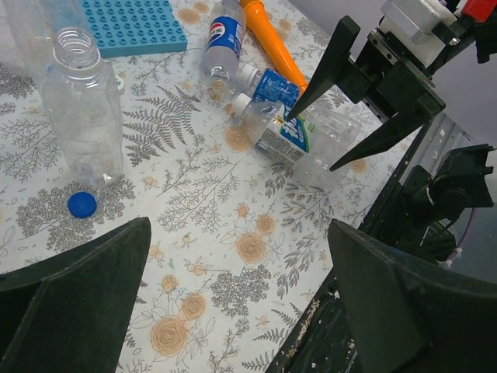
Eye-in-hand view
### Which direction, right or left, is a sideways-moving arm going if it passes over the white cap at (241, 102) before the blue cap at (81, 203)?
Left

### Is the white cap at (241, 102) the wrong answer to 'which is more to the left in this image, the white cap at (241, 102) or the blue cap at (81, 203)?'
Yes

